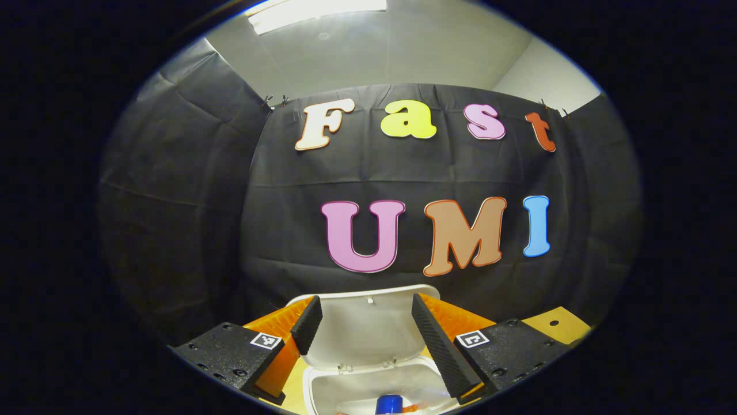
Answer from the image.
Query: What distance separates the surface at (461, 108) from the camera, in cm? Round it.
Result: 60
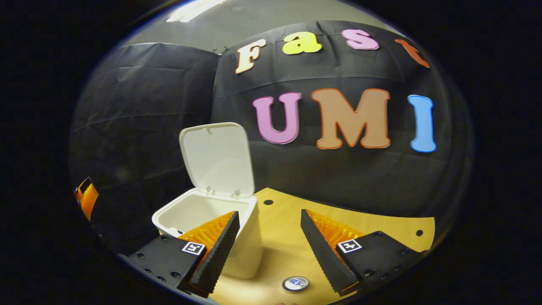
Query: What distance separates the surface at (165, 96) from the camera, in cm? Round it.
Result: 78
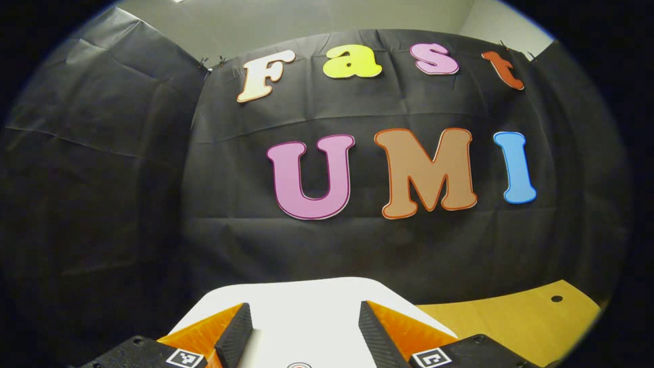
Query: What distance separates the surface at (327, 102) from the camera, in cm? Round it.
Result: 70
